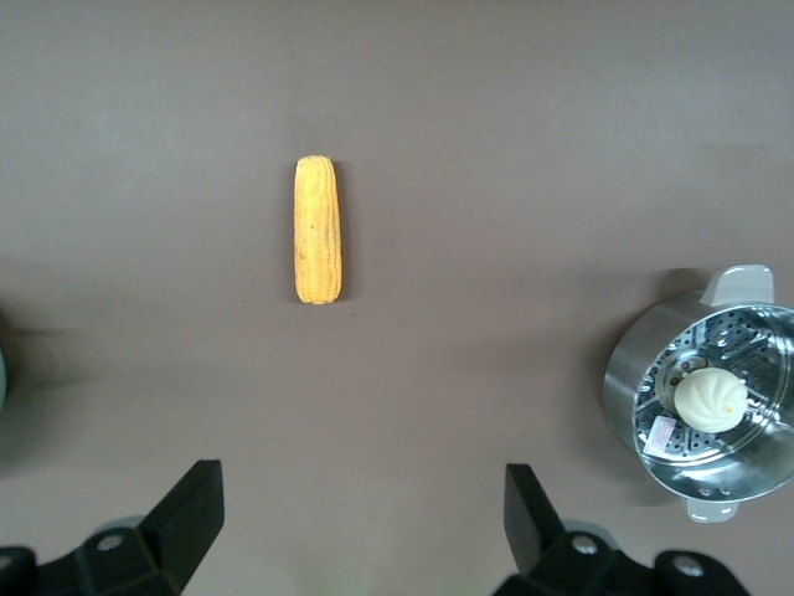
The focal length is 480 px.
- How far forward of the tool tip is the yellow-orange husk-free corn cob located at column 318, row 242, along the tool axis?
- Roughly 34.7 centimetres.
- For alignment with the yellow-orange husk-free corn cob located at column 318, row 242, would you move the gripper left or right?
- Left, that's it.
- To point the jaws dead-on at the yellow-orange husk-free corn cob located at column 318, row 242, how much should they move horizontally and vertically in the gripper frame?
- You'd move 7.1 centimetres to the left and 8.0 centimetres up.
